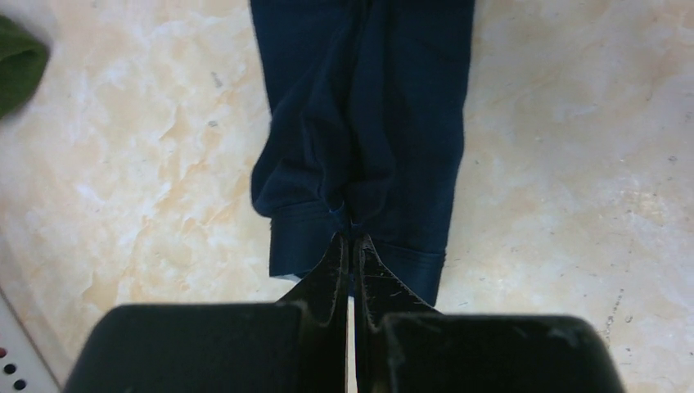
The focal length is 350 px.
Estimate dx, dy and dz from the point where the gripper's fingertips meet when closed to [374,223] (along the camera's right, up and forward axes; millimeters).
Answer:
(11, 6, 25)

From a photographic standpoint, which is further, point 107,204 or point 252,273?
point 107,204

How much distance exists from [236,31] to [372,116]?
9.7cm

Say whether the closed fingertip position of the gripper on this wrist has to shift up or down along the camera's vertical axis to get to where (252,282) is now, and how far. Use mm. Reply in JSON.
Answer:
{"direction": "down", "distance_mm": 36}

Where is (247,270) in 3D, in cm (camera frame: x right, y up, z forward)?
(-6.7, -4.7, 22.5)

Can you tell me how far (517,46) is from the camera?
0.530ft

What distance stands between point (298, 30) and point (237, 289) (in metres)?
0.161

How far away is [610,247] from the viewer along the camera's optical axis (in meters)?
0.166

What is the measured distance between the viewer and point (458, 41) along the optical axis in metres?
0.165

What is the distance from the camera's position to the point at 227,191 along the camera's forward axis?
21.8 centimetres

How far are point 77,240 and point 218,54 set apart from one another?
182 millimetres

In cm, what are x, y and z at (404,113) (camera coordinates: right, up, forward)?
(2.5, 4.1, 17.3)

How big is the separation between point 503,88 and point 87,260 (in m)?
0.304

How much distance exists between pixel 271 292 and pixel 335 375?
174mm

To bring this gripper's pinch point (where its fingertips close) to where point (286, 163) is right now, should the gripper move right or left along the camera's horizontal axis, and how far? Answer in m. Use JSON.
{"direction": "left", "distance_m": 0.033}

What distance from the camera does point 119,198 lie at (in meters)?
0.243

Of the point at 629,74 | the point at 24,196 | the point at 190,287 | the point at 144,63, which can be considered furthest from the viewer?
the point at 24,196

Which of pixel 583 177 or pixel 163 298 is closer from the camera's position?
pixel 583 177

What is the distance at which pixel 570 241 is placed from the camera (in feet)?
0.560

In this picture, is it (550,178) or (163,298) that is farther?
(163,298)

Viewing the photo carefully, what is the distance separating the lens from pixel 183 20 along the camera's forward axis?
8.08 inches

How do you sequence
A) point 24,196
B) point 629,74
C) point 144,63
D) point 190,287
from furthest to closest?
point 24,196 → point 190,287 → point 144,63 → point 629,74

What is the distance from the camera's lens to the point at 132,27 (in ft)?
0.706

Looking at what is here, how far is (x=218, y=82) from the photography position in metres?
0.206

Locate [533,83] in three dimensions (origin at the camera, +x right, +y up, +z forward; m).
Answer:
(0.084, 0.052, 0.163)

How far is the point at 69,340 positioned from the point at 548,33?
39.2 centimetres

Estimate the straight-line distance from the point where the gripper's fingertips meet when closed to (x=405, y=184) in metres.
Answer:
0.045
